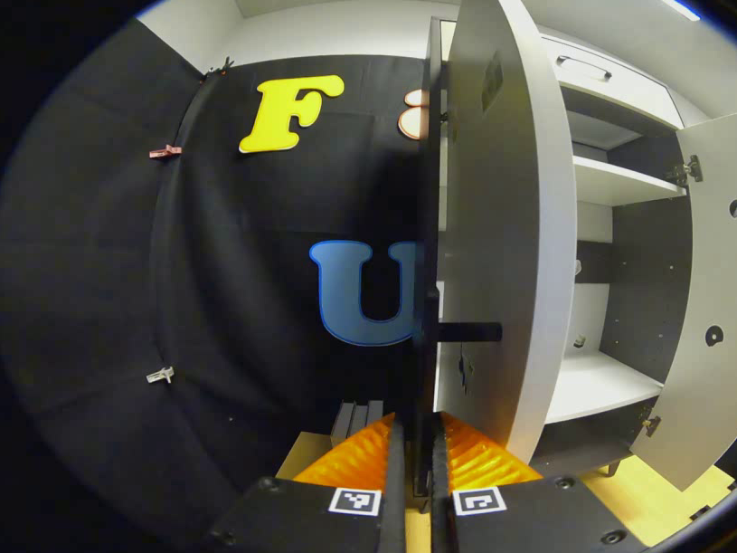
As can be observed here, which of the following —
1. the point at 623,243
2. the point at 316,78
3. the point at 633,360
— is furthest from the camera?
the point at 316,78

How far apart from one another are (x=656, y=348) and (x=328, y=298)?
0.810 metres

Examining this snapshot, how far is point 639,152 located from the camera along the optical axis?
1.246ft

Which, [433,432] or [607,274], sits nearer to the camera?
[433,432]

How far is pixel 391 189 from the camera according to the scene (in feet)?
2.334

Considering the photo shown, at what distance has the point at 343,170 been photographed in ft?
2.327

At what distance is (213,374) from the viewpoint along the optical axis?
75.5 cm

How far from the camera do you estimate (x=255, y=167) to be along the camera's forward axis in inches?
27.66

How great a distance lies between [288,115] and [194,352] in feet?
2.688

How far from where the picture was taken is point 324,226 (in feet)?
2.387

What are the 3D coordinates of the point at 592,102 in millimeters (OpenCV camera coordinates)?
(377, -362, 305)

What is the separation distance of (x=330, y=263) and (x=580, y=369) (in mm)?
688

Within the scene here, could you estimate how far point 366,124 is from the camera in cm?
69.5

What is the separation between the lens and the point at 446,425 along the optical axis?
10.9 cm

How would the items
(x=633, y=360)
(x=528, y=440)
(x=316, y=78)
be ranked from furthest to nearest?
(x=316, y=78)
(x=633, y=360)
(x=528, y=440)

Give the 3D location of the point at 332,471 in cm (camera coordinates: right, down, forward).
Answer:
(-1.6, 7.5, 7.8)

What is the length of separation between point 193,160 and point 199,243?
0.923 ft

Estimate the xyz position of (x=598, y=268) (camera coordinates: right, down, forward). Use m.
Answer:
(0.583, -0.027, 0.571)

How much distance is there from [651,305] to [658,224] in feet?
0.672

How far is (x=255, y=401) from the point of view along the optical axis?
786 millimetres

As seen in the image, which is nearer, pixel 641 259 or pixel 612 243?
pixel 641 259

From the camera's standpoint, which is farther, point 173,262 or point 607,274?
point 173,262

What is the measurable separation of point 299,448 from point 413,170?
941mm
